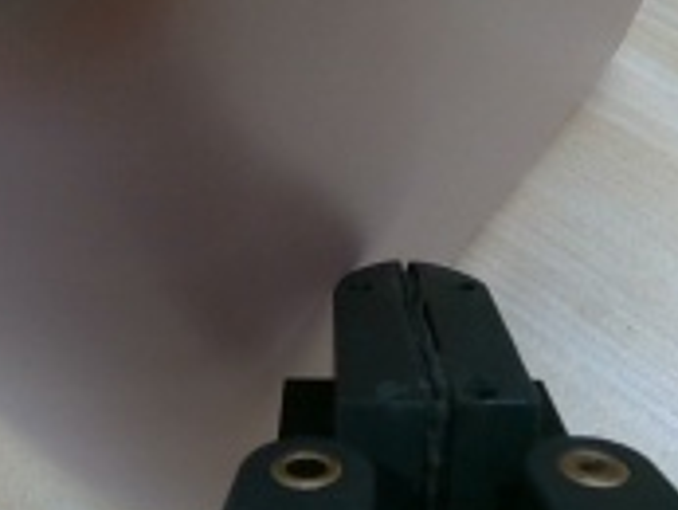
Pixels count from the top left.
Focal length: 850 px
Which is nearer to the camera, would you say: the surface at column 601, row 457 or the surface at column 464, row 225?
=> surface at column 601, row 457
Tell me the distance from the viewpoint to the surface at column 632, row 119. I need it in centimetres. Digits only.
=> 18.7
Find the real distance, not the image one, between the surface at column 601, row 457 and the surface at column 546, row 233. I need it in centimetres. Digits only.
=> 10.3
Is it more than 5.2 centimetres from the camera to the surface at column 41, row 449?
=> Yes.
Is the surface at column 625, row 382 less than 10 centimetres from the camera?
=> No.
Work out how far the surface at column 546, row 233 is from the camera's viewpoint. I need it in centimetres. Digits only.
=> 17.3
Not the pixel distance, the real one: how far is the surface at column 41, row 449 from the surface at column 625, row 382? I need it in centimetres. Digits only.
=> 10.3
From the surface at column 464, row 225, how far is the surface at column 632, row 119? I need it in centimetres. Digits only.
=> 5.3
